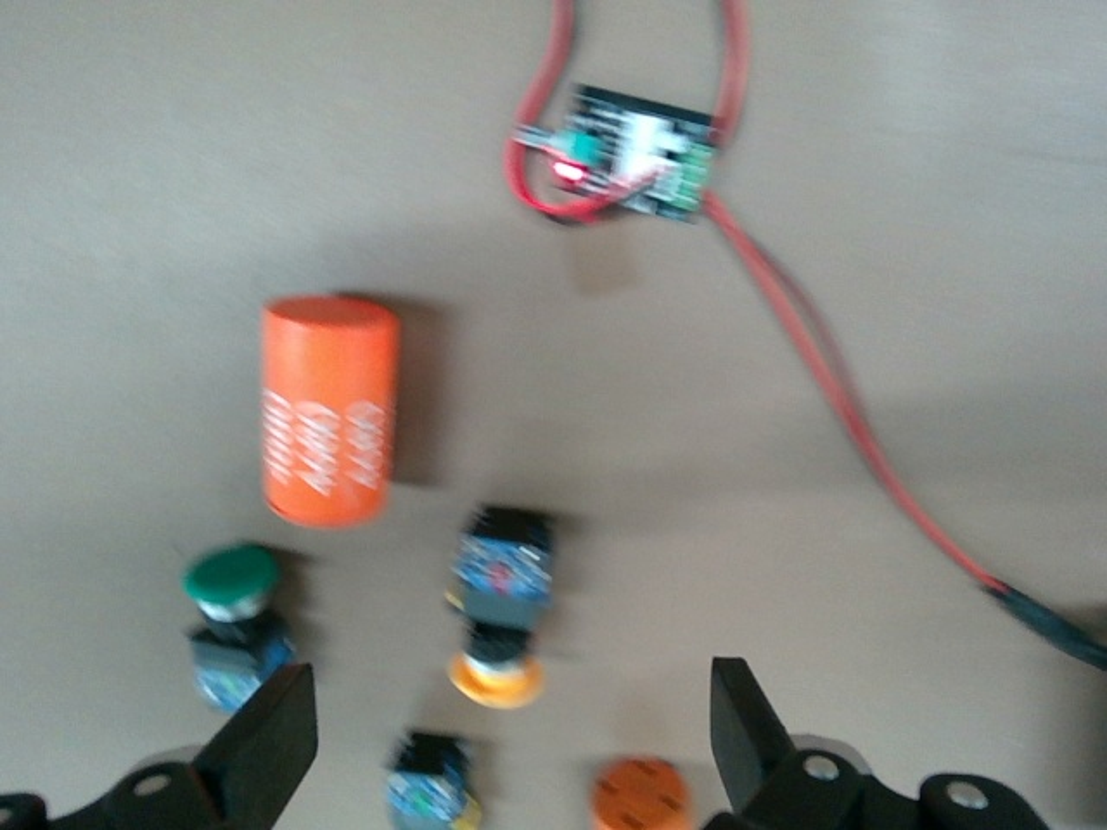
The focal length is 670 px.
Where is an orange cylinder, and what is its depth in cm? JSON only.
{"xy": [329, 433], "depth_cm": 24.5}
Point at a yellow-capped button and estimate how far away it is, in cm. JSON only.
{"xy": [499, 614], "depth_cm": 27.5}
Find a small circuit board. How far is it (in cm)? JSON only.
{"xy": [632, 153], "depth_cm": 22.3}
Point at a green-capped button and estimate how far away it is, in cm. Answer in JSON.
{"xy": [236, 614], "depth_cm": 30.0}
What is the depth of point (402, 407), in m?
0.28
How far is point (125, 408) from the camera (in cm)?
30.5
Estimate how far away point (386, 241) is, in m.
0.26
